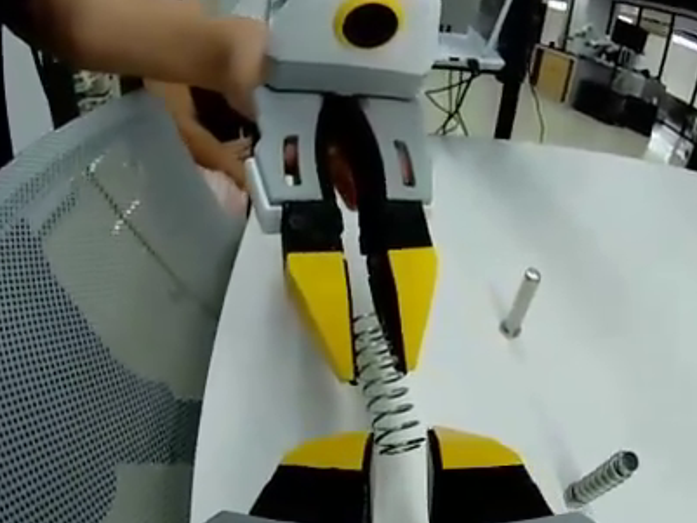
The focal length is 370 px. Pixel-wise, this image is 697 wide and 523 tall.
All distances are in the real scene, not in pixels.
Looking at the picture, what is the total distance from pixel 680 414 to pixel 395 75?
0.30 meters

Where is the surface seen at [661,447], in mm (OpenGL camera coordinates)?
(212, -130, -161)

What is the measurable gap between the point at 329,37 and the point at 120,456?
241 mm

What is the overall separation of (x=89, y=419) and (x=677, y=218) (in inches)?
28.78

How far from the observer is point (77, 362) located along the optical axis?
0.16 meters

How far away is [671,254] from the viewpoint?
1.096ft

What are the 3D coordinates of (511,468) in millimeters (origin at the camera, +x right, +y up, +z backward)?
(39, -51, -73)

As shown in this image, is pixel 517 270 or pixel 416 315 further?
pixel 517 270

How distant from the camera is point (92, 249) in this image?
0.643 feet

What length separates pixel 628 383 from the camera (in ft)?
0.68

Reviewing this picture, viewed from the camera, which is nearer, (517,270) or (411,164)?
(411,164)

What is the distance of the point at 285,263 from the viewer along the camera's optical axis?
5.32 inches

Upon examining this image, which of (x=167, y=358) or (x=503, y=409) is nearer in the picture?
(x=503, y=409)

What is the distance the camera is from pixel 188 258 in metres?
0.28

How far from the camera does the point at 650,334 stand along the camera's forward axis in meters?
0.24

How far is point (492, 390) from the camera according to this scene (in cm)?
21.7

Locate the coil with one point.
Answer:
(386, 384)

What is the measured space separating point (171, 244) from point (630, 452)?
1.069 ft
